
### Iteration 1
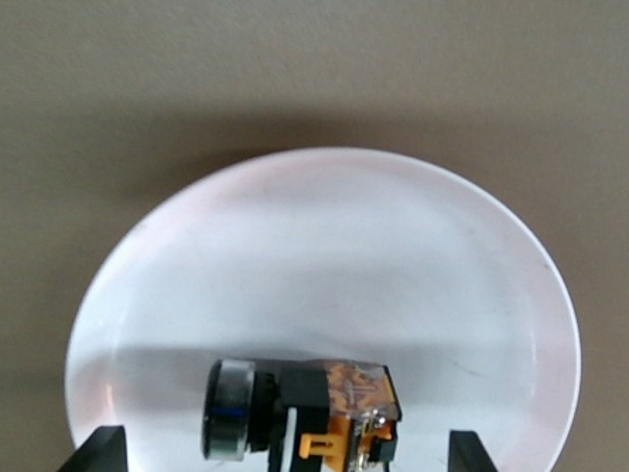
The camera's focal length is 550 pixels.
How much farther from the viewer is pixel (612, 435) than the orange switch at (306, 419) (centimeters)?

5


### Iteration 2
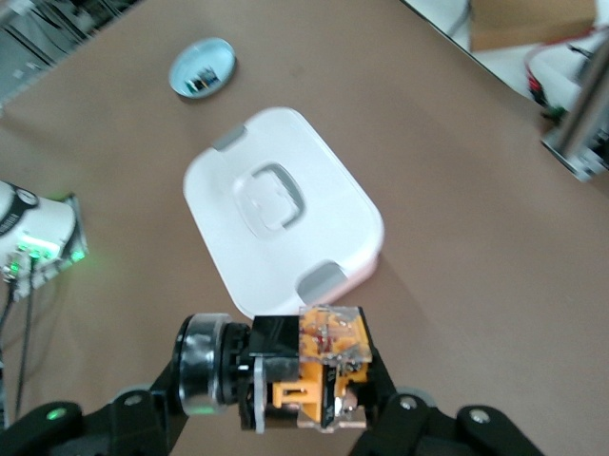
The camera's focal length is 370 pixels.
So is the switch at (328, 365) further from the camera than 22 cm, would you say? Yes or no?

no

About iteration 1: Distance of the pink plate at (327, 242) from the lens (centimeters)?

20

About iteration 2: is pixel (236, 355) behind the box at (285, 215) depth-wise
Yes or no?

no


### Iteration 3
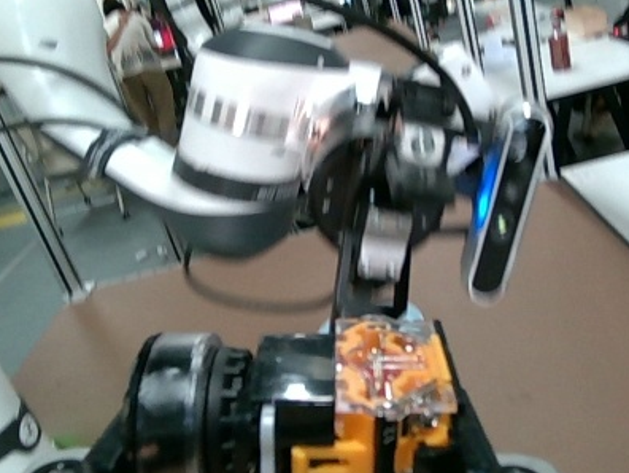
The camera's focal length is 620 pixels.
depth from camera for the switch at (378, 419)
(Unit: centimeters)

12

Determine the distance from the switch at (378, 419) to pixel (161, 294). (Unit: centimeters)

134

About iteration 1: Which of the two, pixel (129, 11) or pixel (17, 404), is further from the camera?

pixel (17, 404)


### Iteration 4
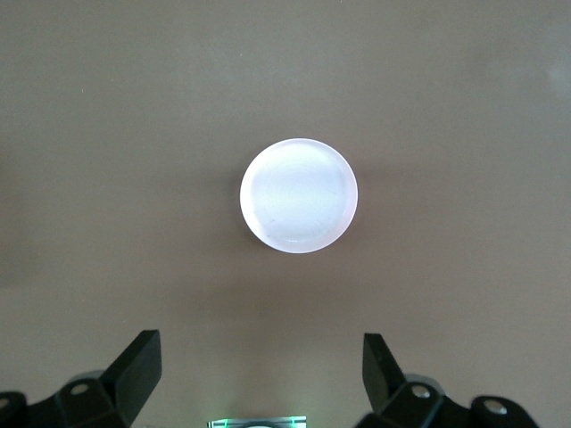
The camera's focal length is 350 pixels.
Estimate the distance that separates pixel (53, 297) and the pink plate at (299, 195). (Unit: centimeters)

46

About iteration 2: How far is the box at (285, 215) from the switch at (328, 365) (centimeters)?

42

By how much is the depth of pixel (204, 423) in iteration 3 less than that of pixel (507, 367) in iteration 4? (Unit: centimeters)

53

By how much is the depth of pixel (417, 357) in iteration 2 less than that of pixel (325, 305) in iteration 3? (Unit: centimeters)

62

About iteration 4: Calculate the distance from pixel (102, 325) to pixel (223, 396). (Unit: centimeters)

26

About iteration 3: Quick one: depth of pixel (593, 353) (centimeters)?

86

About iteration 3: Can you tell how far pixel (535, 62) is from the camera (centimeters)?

130

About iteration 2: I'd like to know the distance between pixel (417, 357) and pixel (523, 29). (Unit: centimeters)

63

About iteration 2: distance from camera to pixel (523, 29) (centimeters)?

68

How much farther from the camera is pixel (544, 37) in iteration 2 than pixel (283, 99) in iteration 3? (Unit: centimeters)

36

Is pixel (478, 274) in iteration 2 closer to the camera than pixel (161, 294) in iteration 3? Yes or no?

yes

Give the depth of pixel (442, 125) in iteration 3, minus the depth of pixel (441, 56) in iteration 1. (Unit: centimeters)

14

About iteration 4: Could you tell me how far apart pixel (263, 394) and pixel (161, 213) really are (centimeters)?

39

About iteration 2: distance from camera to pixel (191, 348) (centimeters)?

12

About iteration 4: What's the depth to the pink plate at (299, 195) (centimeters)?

56

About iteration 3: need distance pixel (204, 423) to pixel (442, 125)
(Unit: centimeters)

23

